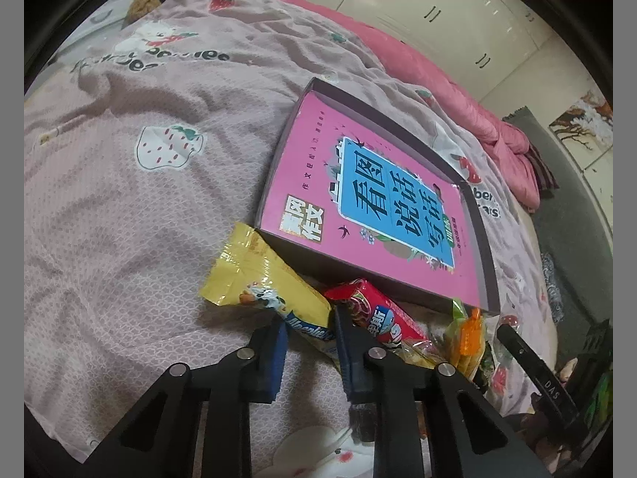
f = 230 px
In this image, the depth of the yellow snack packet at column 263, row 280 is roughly 9.9cm.
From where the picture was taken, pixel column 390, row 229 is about 20.0cm away.
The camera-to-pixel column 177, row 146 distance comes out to 13.3cm.
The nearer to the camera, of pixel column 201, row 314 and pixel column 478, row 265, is pixel column 201, row 314.
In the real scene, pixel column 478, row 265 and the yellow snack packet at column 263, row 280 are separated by 30.1cm, point to point.
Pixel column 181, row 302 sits 10.2cm from the camera.
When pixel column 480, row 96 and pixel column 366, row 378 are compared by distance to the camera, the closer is pixel column 366, row 378.
